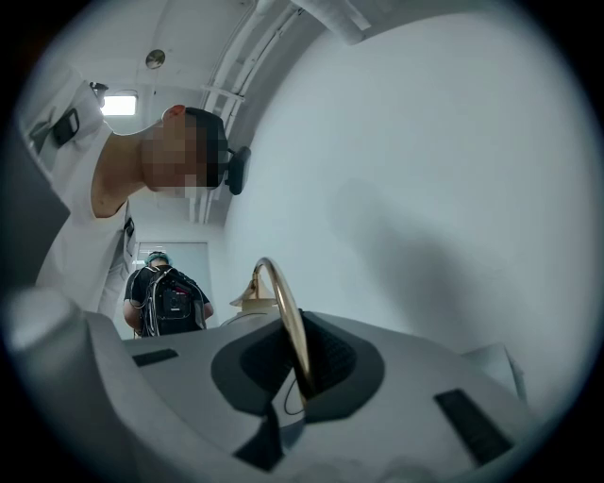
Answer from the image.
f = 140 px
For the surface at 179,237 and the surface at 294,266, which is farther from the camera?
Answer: the surface at 179,237
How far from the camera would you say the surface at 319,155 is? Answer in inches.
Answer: I'd say 22.7 inches.
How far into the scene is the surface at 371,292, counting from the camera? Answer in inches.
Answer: Estimated at 16.1 inches.
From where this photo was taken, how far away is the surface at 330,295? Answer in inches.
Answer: Depth: 20.9 inches.
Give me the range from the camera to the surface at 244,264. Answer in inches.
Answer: Looks like 51.6 inches.
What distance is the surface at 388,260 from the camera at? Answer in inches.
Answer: Looks like 14.8 inches.
